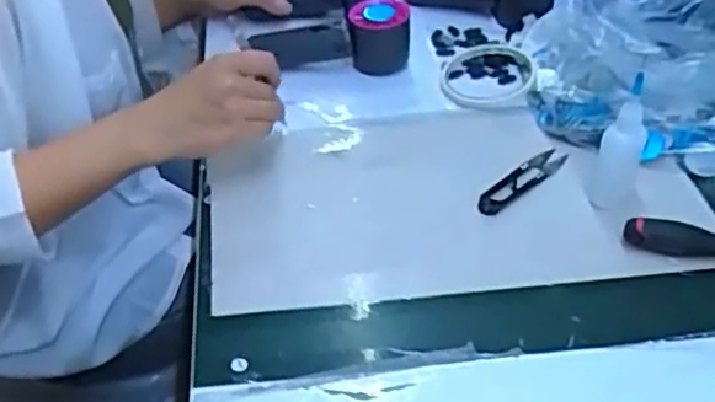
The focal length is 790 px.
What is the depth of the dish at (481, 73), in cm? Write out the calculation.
Endpoints: (439, 77), (533, 77)
Actual size ≈ 8.9 cm
Apparent size = 533 - 439 = 94 px
Distance = focal length × actual size / apparent size = 790 × 8.9 / 94 = 74.8 cm
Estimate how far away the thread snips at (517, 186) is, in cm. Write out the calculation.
Endpoints: (479, 212), (563, 153)
Actual size ≈ 8.3 cm
Apparent size = √((563 - 479)² + (212 - 153)²) = 103 px
Distance = focal length × actual size / apparent size = 790 × 8.3 / 103 = 63.7 cm
